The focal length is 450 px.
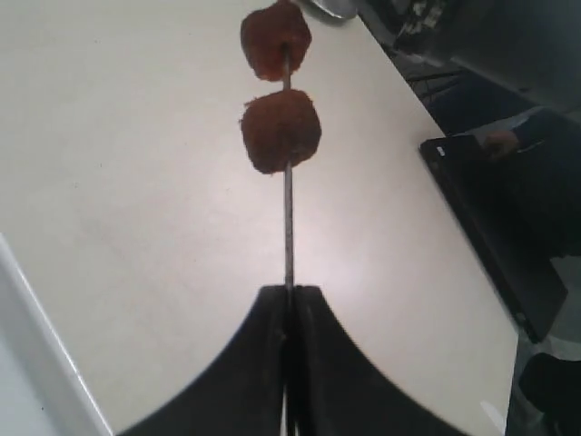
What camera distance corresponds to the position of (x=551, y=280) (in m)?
0.74

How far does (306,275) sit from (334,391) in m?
0.33

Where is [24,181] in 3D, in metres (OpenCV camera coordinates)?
(-0.161, -0.010, 0.275)

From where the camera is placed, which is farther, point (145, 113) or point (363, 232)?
point (363, 232)

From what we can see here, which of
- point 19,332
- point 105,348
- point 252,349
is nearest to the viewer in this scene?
point 252,349

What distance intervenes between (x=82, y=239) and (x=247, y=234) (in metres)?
0.13

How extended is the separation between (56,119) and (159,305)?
146 millimetres

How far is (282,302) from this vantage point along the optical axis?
10.3 centimetres

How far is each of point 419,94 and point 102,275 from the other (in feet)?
2.22

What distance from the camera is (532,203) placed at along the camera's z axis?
766 mm

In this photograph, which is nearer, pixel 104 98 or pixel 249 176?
pixel 104 98

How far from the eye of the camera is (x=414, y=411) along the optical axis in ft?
0.21

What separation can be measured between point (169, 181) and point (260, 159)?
0.24m

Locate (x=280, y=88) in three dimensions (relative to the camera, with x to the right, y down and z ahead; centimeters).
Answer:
(-1.0, -12.5, 51.3)

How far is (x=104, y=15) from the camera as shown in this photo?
1.264ft

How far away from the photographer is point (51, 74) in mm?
324

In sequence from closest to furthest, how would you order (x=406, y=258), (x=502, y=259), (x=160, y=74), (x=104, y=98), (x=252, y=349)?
(x=252, y=349) → (x=104, y=98) → (x=160, y=74) → (x=406, y=258) → (x=502, y=259)

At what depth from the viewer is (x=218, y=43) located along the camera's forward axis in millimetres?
476

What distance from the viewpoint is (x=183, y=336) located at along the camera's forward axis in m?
0.30

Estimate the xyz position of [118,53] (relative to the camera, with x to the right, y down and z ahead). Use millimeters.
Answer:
(-142, -120, 375)

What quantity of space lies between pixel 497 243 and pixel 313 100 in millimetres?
353

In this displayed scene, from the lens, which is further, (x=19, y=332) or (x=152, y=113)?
(x=152, y=113)

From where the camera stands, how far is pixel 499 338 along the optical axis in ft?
1.90
